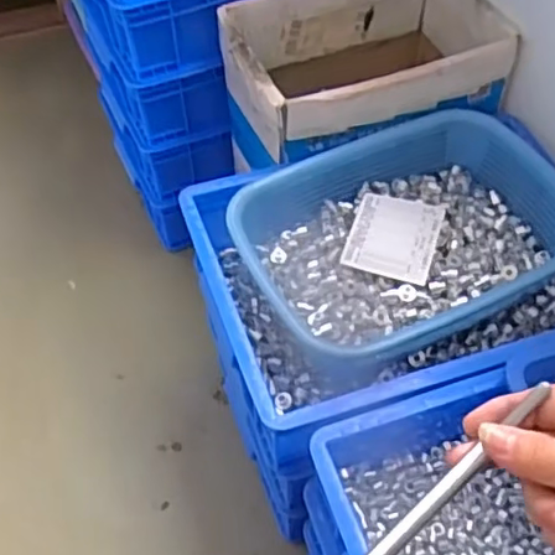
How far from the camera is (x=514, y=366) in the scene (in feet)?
2.026

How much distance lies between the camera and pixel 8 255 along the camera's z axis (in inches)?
44.85

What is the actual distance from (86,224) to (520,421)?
0.939m

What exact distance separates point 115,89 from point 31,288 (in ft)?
1.066

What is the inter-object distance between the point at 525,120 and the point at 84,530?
74.1 centimetres

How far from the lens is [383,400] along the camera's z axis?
64.1cm

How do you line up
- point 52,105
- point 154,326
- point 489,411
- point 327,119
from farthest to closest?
point 52,105 → point 154,326 → point 327,119 → point 489,411

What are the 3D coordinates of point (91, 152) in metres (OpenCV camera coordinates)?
(-0.328, -0.219, 1.298)

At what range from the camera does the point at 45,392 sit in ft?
3.274

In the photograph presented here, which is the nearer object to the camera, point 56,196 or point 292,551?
point 292,551

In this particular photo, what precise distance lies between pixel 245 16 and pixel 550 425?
66.4cm

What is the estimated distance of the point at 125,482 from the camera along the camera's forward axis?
914 mm

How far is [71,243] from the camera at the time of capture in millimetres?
1163

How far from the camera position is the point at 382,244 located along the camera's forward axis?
76.2cm

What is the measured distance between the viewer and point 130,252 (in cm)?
116.5

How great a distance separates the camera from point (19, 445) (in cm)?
94.8

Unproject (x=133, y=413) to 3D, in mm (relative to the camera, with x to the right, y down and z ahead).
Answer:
(-194, 183, 974)

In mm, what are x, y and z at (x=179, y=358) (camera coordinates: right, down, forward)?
(-139, 115, 1026)

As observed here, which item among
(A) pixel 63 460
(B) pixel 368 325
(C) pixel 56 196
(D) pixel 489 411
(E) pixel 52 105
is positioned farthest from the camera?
(E) pixel 52 105

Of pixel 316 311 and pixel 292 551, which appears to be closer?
pixel 316 311

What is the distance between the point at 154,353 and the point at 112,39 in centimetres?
42.2

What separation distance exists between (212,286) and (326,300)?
115 millimetres
